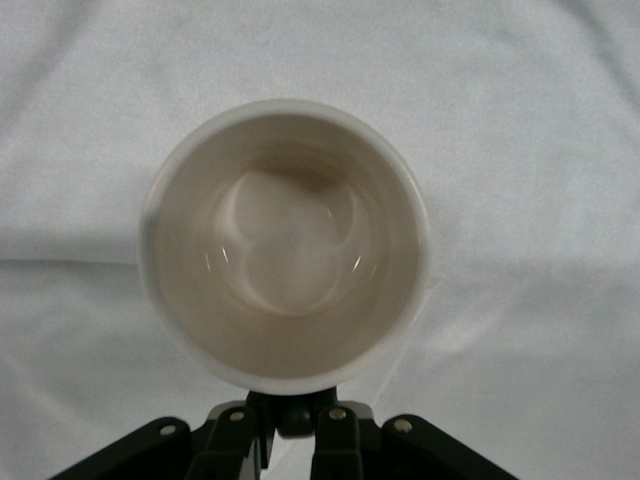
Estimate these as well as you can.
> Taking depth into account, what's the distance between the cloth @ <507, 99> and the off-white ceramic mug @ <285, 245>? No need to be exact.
16cm
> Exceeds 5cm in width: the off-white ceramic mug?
yes
